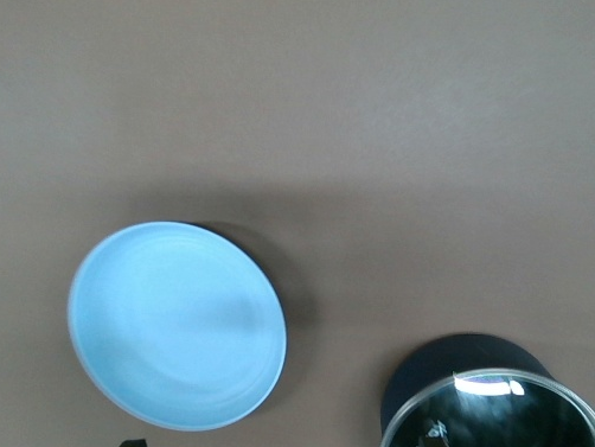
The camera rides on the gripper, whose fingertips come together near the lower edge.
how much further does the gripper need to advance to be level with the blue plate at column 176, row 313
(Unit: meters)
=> Looks like 0.26 m.
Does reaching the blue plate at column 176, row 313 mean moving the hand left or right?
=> For the blue plate at column 176, row 313, it's left.
